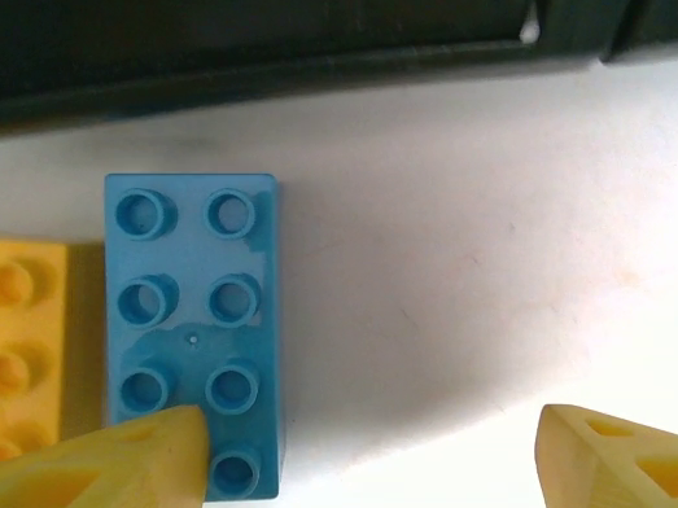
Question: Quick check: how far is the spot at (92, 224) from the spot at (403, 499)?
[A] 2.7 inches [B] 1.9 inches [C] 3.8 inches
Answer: [C] 3.8 inches

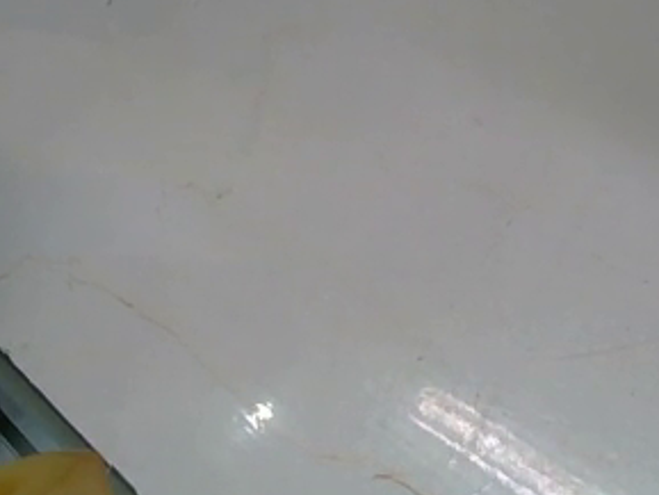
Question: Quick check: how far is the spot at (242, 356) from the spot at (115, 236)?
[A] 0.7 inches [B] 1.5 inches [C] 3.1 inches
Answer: [C] 3.1 inches

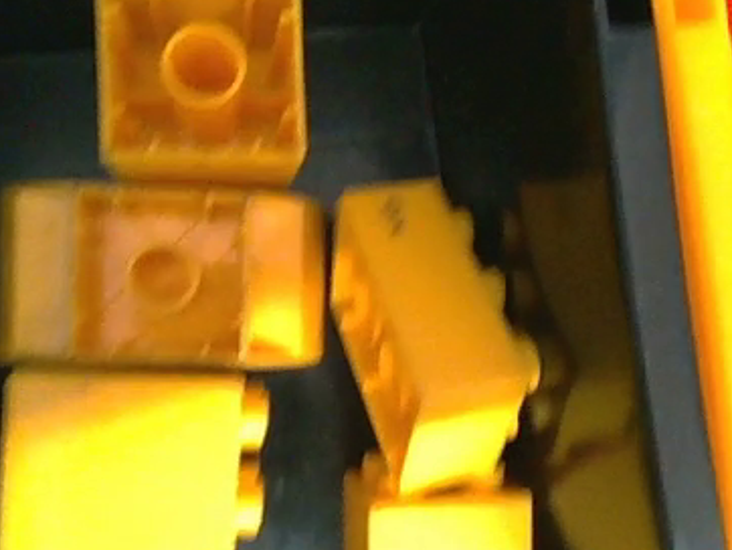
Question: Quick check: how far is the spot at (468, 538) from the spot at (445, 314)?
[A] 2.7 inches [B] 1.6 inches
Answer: [B] 1.6 inches

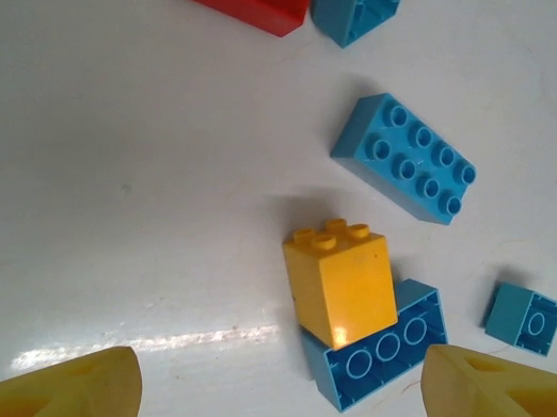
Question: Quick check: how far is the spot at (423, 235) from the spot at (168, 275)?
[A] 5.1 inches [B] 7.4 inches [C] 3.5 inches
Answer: [A] 5.1 inches

